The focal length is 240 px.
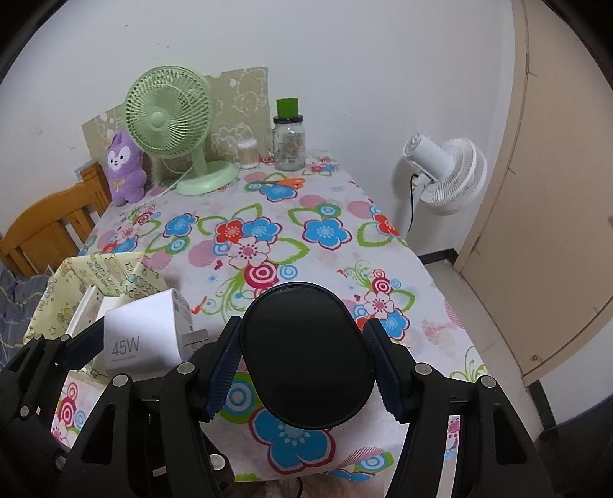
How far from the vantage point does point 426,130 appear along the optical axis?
2.268 feet

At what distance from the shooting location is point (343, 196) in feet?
1.569

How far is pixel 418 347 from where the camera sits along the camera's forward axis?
0.244 meters

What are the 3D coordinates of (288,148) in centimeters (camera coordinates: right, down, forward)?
(-4.0, -27.8, 52.7)

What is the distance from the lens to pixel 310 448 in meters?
0.174

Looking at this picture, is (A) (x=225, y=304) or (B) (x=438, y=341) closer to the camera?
(B) (x=438, y=341)

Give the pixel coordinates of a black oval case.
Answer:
[306,352]

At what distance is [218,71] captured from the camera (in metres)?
0.445

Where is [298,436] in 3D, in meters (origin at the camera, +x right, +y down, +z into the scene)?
(-0.006, 0.168, 0.184)

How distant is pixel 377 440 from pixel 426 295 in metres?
0.203

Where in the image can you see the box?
[77, 279]

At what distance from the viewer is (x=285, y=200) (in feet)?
1.537

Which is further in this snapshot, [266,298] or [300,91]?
[300,91]

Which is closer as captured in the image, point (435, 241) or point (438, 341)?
point (438, 341)

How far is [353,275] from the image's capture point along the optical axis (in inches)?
12.85

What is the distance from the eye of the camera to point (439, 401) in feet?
0.185

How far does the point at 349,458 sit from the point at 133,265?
319 mm

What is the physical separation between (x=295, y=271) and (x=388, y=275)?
0.135 m

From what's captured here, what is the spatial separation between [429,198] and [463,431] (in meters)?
0.760
